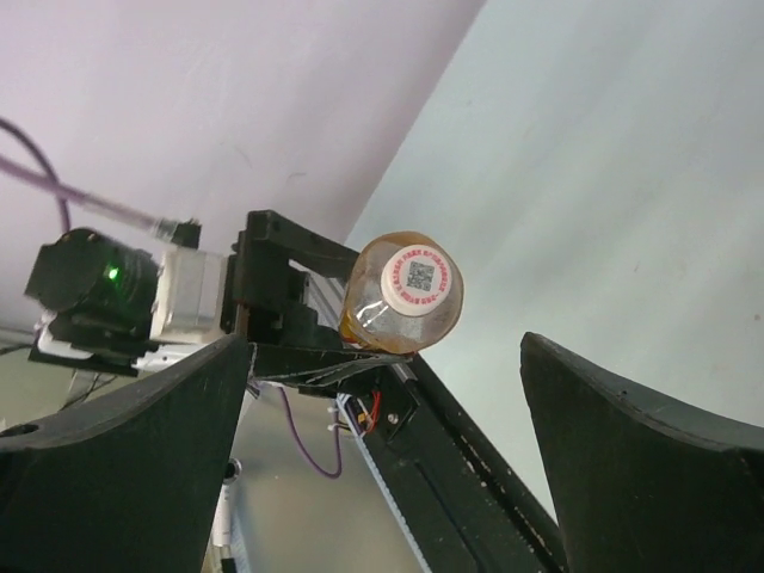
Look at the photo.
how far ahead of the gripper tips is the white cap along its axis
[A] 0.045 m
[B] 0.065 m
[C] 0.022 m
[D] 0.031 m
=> [B]
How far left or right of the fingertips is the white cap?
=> right by 0.016 m
